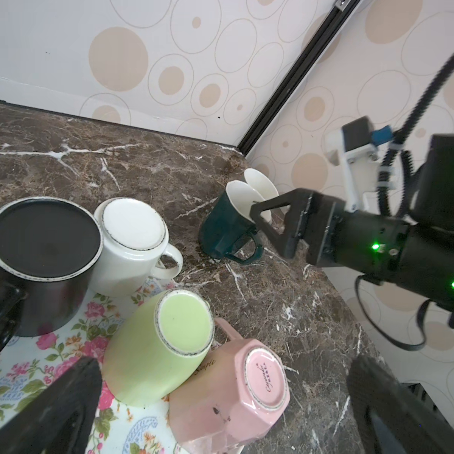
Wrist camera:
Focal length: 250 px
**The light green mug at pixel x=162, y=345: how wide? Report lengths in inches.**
2.8 inches.

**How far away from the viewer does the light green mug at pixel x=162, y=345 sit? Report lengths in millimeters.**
199 millimeters.

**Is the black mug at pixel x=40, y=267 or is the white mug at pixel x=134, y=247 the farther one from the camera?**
The white mug.

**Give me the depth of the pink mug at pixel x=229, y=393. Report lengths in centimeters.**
20.7 centimeters.

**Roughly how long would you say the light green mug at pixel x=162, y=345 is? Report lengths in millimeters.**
121 millimeters.

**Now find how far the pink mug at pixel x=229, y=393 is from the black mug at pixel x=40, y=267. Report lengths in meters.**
0.172 meters.

